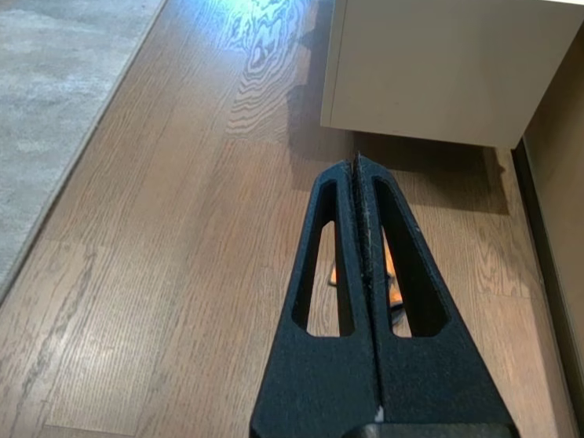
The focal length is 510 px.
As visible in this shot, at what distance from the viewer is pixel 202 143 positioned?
106.2 cm

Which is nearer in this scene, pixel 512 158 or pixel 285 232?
pixel 285 232

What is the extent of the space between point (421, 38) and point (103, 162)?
0.65 m

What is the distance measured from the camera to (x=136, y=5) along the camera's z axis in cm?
136.6

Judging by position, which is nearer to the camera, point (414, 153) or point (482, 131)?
point (482, 131)

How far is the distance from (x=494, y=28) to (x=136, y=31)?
2.992 ft

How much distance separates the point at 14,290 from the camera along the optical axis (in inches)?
33.08

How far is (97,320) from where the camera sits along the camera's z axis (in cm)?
81.5

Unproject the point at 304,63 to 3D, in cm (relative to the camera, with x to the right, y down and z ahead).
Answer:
(3.0, -39.4, 125.4)

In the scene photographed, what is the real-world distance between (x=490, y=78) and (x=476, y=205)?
10.56 inches

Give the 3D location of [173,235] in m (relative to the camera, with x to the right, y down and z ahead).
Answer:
(-0.212, 0.027, 0.919)

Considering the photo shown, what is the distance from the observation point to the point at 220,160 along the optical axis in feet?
3.40

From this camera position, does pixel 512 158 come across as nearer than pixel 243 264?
No

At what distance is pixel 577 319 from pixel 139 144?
87.0 cm

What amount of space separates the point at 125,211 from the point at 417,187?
570 millimetres

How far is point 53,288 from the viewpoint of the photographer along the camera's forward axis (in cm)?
84.4

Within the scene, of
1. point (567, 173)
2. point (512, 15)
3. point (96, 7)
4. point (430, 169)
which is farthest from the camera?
point (96, 7)

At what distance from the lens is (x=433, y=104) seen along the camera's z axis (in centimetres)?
89.0

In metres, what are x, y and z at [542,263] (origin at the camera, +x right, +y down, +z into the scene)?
(0.455, 0.080, 0.900)

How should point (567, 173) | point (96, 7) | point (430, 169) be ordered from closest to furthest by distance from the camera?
point (567, 173), point (430, 169), point (96, 7)

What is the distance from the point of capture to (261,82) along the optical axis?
1.20m

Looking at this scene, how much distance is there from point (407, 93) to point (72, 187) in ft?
2.13

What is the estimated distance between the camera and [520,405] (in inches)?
29.86
